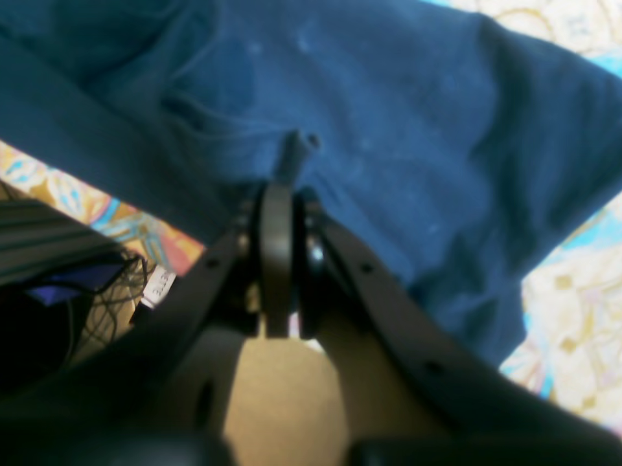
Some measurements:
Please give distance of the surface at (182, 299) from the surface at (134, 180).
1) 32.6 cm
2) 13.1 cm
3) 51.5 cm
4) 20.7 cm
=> 2
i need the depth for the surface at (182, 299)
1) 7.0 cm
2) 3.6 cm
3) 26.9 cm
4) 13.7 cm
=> 1
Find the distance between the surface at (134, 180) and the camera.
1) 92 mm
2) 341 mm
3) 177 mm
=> 3
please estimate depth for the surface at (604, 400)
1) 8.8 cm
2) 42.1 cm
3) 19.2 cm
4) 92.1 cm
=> 3
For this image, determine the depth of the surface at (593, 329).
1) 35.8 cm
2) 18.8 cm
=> 2
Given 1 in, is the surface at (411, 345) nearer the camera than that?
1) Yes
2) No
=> 2
